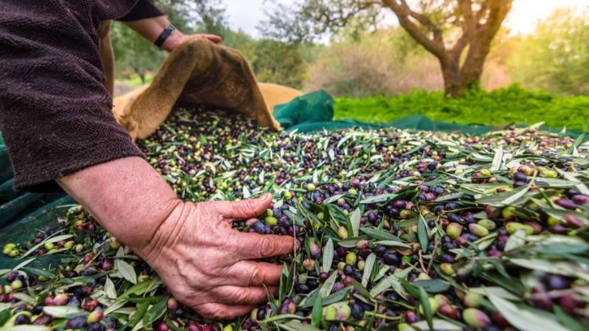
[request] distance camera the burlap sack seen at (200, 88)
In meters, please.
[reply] 1.104 meters
